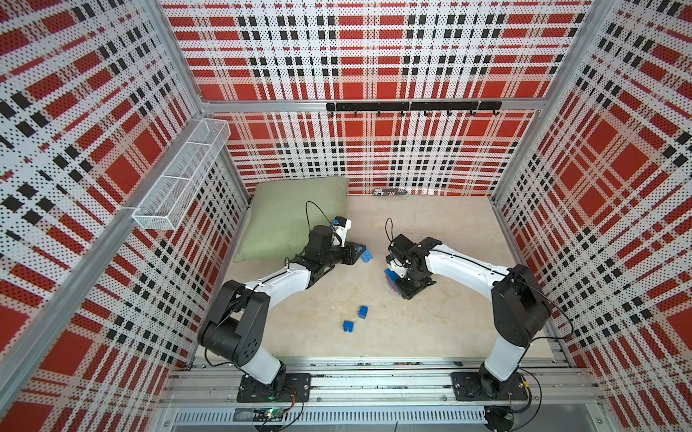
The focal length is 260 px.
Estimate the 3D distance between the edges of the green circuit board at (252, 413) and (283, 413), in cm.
10.4
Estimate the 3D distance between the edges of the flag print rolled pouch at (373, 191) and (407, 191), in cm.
15.7
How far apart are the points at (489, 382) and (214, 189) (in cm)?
110.2
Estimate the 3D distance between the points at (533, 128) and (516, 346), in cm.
81.7
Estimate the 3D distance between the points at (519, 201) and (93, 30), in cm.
139.3
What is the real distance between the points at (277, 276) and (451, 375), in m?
0.583
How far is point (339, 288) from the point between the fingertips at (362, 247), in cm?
18.3
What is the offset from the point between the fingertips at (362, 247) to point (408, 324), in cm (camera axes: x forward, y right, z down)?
-2.2, 15.1, 25.1
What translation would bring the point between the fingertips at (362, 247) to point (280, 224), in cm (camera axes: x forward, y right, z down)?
8.4, -30.2, -8.0
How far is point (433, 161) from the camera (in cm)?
114.9
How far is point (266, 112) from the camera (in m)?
0.953
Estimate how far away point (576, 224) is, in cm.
82.2
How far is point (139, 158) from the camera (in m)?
0.682
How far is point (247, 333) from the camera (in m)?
0.450
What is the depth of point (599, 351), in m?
0.745
